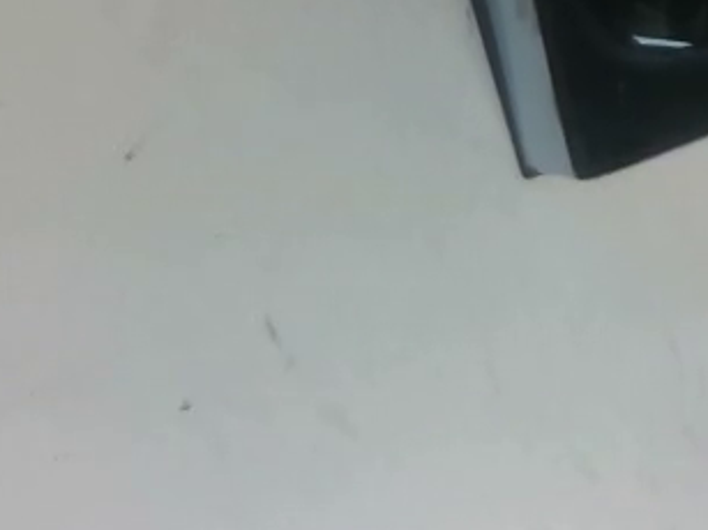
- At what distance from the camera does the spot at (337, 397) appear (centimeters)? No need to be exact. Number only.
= 31
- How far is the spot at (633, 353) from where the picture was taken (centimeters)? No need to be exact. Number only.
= 31
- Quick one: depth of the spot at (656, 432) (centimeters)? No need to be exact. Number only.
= 32
